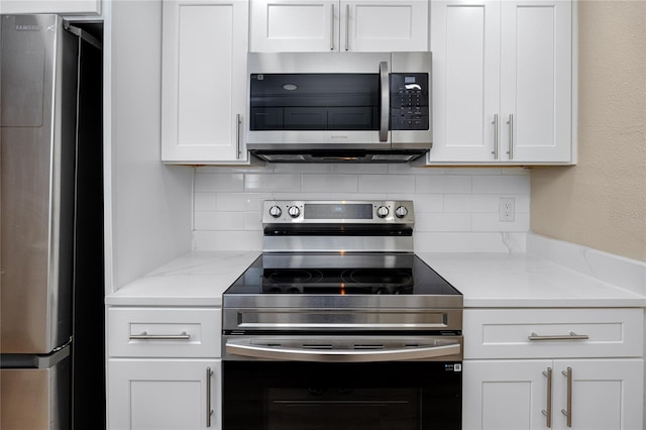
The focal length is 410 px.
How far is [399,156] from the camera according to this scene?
187cm

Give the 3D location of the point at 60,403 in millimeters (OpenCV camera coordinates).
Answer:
(-801, 574, 1248)

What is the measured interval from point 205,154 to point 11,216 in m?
0.72

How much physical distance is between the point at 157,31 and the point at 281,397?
148 centimetres

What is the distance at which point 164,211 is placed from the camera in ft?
5.69

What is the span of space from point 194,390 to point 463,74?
1571 mm

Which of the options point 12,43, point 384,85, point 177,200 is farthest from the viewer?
point 177,200

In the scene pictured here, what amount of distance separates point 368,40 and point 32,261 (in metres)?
1.44

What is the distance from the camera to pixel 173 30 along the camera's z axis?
1700 millimetres

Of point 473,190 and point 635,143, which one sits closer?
point 635,143

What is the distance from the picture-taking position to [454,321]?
51.1 inches

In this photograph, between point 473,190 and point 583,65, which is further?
point 473,190

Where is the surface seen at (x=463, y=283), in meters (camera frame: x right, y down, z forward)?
(0.51, 0.25, 1.48)

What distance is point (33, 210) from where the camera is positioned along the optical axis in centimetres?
119

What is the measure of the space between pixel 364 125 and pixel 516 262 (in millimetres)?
929

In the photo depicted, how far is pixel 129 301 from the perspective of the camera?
1.30 meters

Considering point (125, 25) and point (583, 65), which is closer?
point (125, 25)

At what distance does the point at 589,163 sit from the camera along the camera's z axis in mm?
1618

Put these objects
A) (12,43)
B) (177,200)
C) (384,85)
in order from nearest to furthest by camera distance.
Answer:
(12,43) → (384,85) → (177,200)

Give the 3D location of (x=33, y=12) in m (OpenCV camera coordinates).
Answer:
(-0.91, -0.63, 1.28)

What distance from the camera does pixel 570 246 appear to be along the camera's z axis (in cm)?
170

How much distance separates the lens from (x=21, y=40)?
1189mm

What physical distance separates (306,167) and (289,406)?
1.14 m
